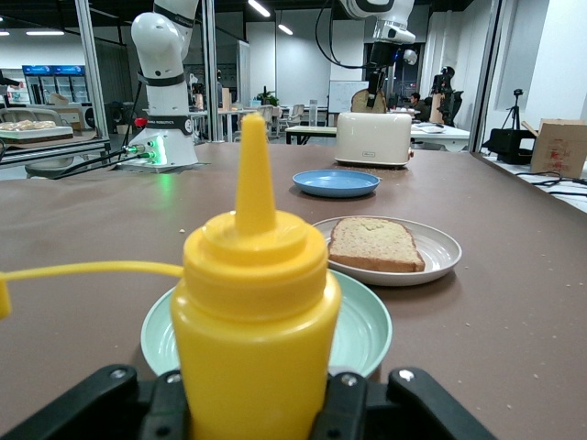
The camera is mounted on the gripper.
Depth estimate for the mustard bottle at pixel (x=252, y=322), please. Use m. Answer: I'd say 0.082 metres.
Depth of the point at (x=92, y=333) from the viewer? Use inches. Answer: About 12.1 inches.
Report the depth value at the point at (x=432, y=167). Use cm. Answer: It's about 114.3 centimetres away.
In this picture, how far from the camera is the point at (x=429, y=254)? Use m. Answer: 0.458 metres.
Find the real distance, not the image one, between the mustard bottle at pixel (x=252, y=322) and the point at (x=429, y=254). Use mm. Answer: About 419 millimetres apart.
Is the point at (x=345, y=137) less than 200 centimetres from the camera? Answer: yes
